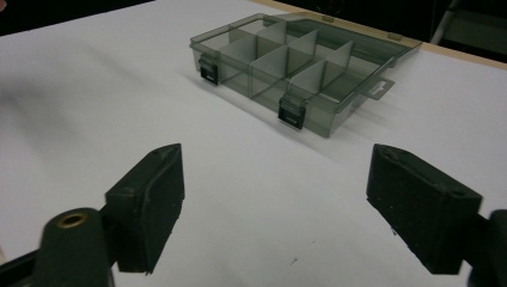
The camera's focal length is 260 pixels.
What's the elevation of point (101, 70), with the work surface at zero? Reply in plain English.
Its height is 0.0 centimetres.
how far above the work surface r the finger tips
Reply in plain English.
The drop is 8.5 centimetres.
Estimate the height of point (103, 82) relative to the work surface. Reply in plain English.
It's 0.0 centimetres up.
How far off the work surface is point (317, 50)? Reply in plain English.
It's 1.6 centimetres up.
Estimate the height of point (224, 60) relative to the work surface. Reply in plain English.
It's 3.6 centimetres up.
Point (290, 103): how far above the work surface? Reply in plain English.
It's 2.7 centimetres up.
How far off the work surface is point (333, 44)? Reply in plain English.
Its height is 3.0 centimetres.
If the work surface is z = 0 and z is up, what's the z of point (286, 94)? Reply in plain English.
It's 3.3 centimetres up.
